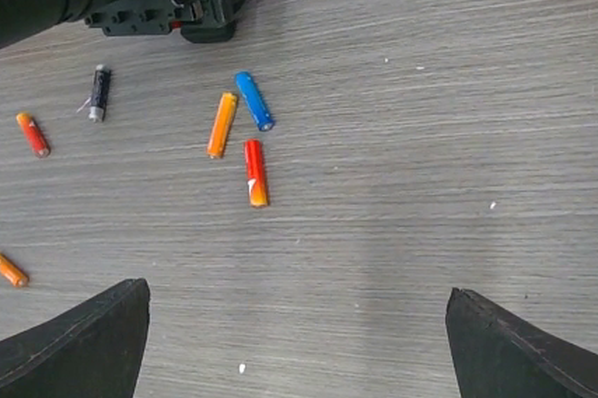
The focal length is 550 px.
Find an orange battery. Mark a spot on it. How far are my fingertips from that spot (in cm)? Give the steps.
Where the fingertips would meet: at (295, 297), depth ≈ 14.9 cm
Orange battery: at (230, 101), depth ≈ 35.5 cm
Forward = object depth - fingertip depth = 35.5 - 14.9 = 20.6 cm
Right of the fingertips ≈ -4.6 cm
Down from the fingertips ≈ -10.2 cm
Distance = √(forward² + right² + down²) = √(20.6² + (-4.6)² + (-10.2)²) = 23.4 cm
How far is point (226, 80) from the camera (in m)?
0.37
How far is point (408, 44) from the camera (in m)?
0.32
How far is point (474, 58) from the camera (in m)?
0.30
